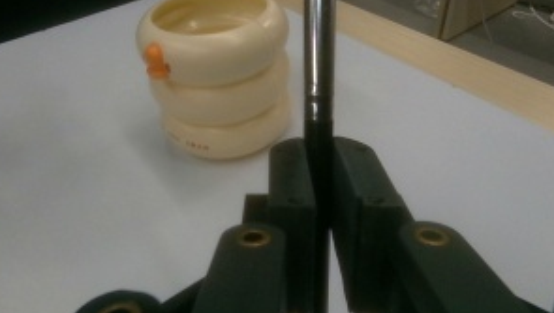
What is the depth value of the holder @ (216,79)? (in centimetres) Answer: approx. 25.2 cm
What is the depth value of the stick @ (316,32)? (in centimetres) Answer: approx. 8.9 cm
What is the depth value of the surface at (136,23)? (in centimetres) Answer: approx. 49.2 cm
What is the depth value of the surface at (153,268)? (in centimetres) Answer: approx. 24.6 cm
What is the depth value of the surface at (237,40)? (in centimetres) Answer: approx. 24.4 cm
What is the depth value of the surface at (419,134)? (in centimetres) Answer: approx. 31.7 cm
